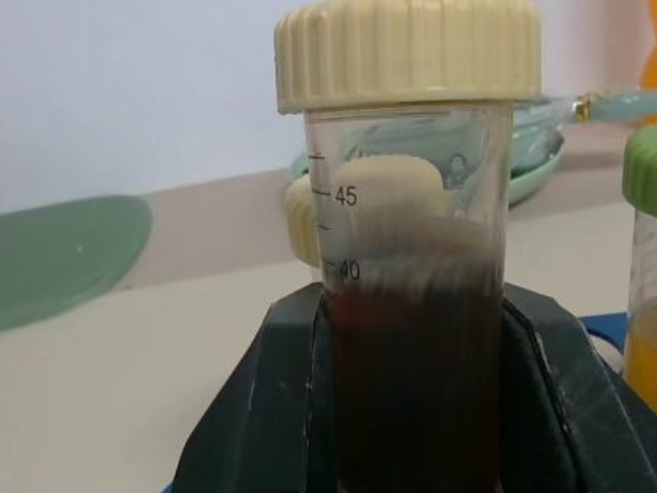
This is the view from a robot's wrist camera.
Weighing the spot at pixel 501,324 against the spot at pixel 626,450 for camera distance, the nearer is the spot at pixel 626,450.
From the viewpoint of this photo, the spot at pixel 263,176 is 52.8 centimetres away.
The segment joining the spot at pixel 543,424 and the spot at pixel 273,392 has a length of 2.9 centimetres.
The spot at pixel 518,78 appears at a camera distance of 7.3 centimetres.
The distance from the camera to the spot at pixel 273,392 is 6.9 centimetres.
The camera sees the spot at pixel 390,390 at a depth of 7.9 centimetres.
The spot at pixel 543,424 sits 6.6 centimetres from the camera.
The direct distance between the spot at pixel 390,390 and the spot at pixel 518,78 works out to 4.1 centimetres.
